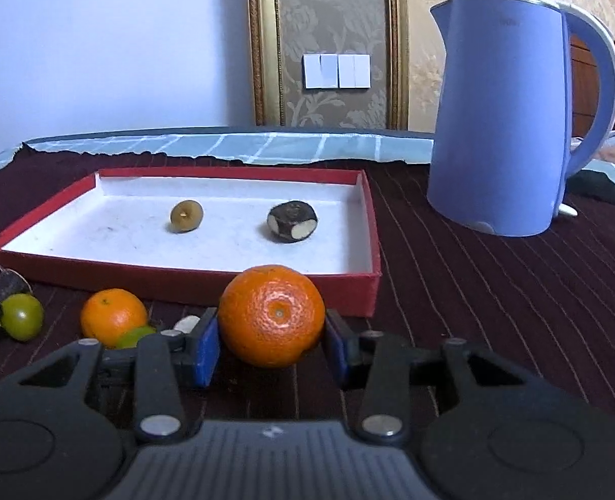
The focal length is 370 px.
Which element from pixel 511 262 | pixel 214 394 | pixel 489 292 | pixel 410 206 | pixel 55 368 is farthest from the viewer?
pixel 410 206

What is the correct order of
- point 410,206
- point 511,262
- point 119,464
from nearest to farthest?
point 119,464
point 511,262
point 410,206

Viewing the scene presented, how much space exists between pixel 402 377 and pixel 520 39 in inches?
12.53

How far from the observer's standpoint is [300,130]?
0.654 meters

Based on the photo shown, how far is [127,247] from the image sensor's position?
313 mm

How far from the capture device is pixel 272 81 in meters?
0.869

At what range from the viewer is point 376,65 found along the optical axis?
2.938 ft

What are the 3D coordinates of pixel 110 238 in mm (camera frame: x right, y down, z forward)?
(-187, -9, 327)

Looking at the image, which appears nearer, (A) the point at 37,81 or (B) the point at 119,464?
(B) the point at 119,464

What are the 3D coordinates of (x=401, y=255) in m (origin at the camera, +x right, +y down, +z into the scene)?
(0.077, 0.005, 0.304)

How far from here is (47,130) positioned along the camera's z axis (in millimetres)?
931

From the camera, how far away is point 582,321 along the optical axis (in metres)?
0.215

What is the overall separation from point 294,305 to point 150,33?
1036 mm

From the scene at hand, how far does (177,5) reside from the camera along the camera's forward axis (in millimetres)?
824

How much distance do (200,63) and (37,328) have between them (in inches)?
36.06

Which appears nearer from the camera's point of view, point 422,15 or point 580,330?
point 580,330

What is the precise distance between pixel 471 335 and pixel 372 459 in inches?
7.49

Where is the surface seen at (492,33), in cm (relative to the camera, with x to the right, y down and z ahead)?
(16.8, -18.4, 26.4)

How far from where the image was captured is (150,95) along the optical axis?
940 mm

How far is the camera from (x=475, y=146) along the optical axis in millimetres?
319

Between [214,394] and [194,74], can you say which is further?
[194,74]

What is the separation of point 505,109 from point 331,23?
2.326 feet

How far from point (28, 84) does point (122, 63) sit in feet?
1.105
